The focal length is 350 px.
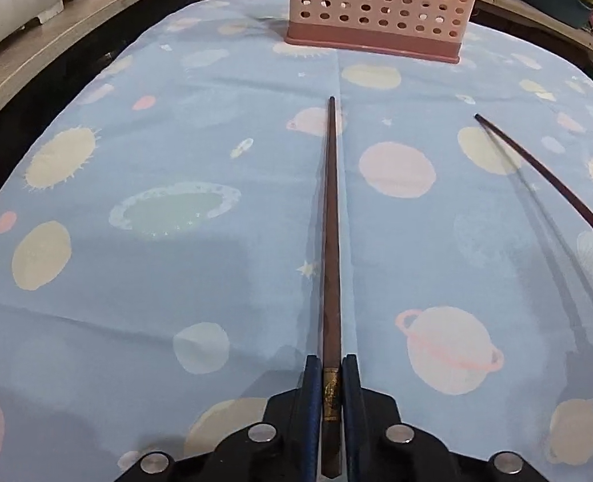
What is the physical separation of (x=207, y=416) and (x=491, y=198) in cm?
19.5

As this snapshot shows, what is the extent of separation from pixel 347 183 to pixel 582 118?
12.42 inches

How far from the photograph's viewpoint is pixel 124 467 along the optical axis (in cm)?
10.6

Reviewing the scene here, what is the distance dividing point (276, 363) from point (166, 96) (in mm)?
227

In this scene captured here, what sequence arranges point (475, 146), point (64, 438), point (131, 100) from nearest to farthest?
point (64, 438), point (475, 146), point (131, 100)

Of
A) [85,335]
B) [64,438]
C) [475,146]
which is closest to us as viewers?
[64,438]

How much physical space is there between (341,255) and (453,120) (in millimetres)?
158

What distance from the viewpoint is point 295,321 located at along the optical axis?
0.15m

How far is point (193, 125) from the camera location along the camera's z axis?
0.23 m

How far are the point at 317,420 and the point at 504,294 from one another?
12.0 cm

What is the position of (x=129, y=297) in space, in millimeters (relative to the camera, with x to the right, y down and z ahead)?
(-79, 25, 152)

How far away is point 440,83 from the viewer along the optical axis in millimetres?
276

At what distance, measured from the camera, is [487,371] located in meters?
0.13

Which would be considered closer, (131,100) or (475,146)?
(475,146)

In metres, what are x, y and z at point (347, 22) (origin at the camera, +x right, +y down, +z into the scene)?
(0.043, -0.215, 0.294)

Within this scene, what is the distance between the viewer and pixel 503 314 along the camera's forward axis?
0.478 ft

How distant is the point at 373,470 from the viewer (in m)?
0.07

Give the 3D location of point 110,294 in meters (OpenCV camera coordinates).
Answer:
(-0.091, 0.024, 0.152)

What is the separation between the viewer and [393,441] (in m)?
0.07

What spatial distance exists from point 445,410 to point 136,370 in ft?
0.43

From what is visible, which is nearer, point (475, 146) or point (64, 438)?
point (64, 438)

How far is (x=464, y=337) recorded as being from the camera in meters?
0.14

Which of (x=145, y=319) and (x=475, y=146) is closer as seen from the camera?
(x=145, y=319)
